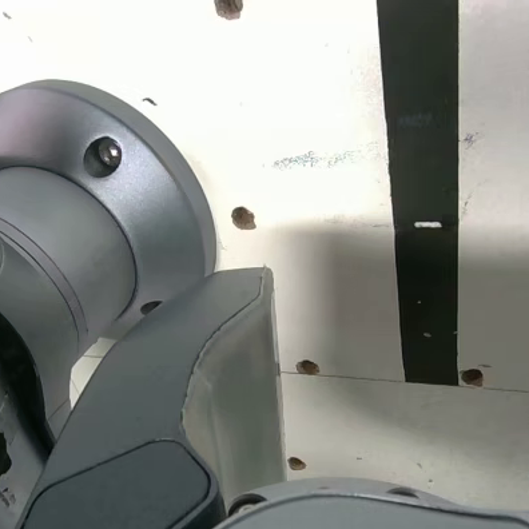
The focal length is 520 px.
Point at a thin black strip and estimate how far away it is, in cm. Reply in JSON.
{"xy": [418, 30], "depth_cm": 13.4}
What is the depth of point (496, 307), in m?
0.17
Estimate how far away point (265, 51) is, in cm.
14.9
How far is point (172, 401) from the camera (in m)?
0.08
